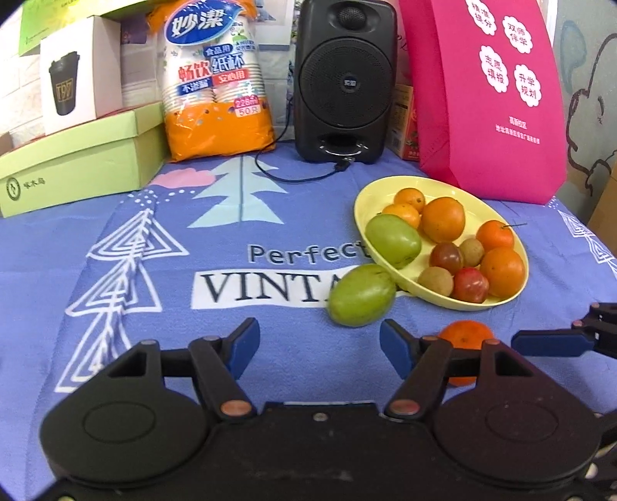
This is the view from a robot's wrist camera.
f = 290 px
Is the pixel column number of the cardboard box at (x=116, y=153) higher than that of the image's centre column?
no
Applying a synthetic depth-of-field filter focused right near the lens, which would lose more detail, the green fruit at (x=363, y=296) or the black speaker?
the black speaker
If the camera were focused on the green fruit at (x=363, y=296), would switching to the black speaker mean focusing farther away?
yes
